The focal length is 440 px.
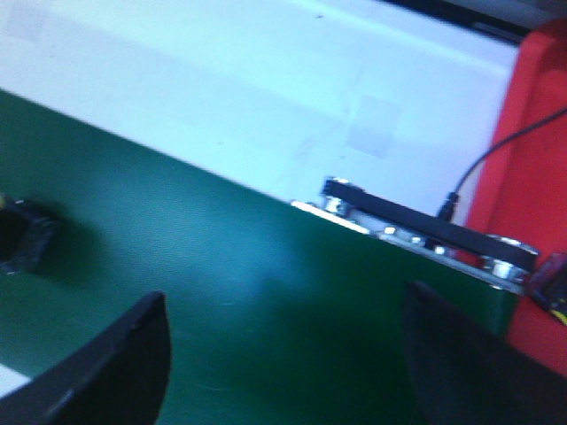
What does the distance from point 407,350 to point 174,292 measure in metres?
0.158

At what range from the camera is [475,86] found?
0.311 metres

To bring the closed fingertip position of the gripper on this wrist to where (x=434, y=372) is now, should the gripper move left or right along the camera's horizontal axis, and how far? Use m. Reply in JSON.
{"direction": "right", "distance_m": 0.030}

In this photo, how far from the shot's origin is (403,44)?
12.52 inches

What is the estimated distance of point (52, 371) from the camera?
0.078m

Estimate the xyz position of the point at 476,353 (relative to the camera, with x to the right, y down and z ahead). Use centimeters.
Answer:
(3.5, 2.7, 7.8)

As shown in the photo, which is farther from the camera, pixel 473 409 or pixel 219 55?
pixel 219 55

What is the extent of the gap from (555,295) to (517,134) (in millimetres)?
102

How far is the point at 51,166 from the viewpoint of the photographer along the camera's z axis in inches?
9.95

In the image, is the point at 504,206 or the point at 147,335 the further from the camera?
the point at 504,206

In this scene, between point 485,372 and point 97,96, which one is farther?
point 97,96

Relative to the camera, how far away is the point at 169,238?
0.244 metres

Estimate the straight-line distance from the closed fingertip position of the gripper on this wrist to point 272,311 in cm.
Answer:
12.2

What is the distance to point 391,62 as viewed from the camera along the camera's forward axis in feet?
1.042

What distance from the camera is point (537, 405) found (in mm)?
62

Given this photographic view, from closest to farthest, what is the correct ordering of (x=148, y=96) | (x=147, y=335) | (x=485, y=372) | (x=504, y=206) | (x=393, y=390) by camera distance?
(x=485, y=372)
(x=147, y=335)
(x=393, y=390)
(x=504, y=206)
(x=148, y=96)

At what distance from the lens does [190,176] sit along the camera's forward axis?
0.806ft

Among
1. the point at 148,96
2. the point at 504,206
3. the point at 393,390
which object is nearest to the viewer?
the point at 393,390

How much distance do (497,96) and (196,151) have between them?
8.54 inches

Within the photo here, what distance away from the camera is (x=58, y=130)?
0.835ft

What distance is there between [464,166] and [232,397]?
8.34 inches

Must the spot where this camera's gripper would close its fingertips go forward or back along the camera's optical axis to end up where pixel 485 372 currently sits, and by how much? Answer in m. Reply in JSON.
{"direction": "back", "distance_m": 0.044}

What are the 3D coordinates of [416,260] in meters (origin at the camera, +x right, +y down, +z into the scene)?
(0.072, 0.031, 0.231)

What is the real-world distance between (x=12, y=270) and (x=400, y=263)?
0.209 meters

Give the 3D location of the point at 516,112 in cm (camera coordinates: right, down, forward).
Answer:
(14.7, -5.6, 27.6)

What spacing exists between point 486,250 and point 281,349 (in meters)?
0.121

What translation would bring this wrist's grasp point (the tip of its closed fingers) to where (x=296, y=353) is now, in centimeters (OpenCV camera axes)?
(0.5, 4.8, 11.6)
